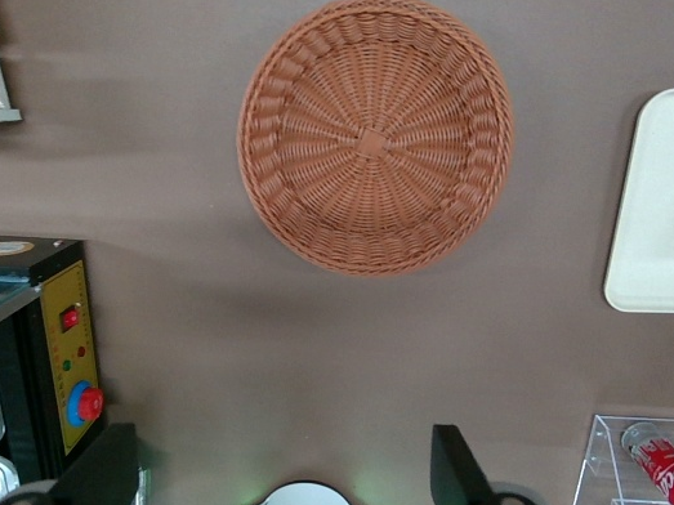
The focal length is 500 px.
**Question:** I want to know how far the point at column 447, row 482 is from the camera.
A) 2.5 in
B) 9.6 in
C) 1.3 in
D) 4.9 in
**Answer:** D

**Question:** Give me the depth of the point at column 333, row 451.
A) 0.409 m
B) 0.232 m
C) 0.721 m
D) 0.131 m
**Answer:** C

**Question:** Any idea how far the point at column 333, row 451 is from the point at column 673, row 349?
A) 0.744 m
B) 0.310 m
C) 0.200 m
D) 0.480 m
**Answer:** D

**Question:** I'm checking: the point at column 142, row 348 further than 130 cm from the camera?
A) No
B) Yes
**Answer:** A

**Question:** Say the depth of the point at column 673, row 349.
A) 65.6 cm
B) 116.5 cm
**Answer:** A

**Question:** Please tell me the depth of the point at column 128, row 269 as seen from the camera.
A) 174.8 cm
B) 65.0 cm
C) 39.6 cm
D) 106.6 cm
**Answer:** B

